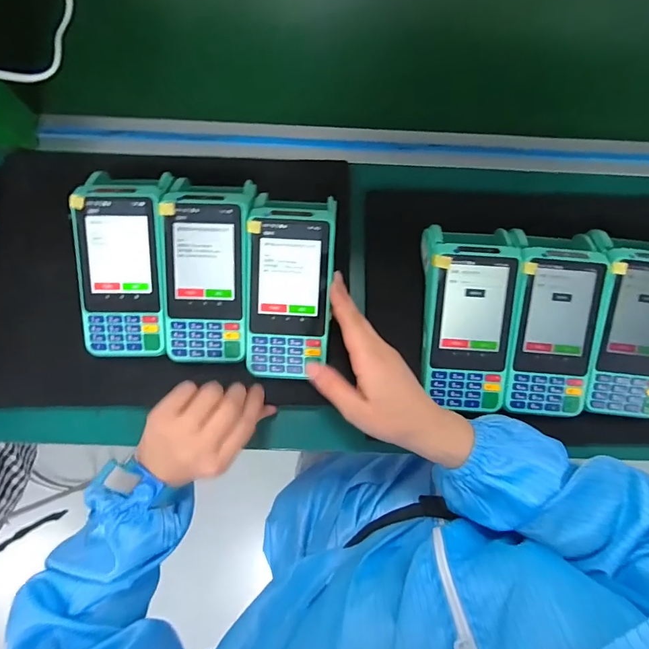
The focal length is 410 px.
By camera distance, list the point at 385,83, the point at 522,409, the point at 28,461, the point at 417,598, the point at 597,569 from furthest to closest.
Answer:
1. the point at 385,83
2. the point at 28,461
3. the point at 522,409
4. the point at 597,569
5. the point at 417,598

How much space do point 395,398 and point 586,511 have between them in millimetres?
174

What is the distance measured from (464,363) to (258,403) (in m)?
0.185

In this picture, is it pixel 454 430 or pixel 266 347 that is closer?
pixel 454 430

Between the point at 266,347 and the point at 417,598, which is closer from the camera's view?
the point at 417,598

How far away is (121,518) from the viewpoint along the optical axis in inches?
13.02

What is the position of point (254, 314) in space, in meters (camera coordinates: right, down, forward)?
(-0.063, -0.009, 0.362)

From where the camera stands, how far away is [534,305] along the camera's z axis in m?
0.355

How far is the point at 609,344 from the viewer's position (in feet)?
1.192

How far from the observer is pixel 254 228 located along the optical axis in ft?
1.151

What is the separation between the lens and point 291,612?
11.93 inches

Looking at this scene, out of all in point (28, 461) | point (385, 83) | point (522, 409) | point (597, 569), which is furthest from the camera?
point (385, 83)

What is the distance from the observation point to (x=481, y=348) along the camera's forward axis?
360 millimetres

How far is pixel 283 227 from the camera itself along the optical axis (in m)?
0.351

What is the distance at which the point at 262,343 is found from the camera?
14.36 inches

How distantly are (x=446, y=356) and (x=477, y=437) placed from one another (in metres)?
0.072

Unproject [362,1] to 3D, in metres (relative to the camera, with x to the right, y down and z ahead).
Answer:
(0.071, -0.607, 0.762)

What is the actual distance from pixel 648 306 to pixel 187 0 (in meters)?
0.801

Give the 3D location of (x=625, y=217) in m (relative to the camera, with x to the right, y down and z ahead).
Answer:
(0.374, -0.133, 0.505)

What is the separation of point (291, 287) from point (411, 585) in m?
0.240

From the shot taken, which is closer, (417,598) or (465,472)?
(417,598)

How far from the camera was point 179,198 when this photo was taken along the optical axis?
0.354 metres

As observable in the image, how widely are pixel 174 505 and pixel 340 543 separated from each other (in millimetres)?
181
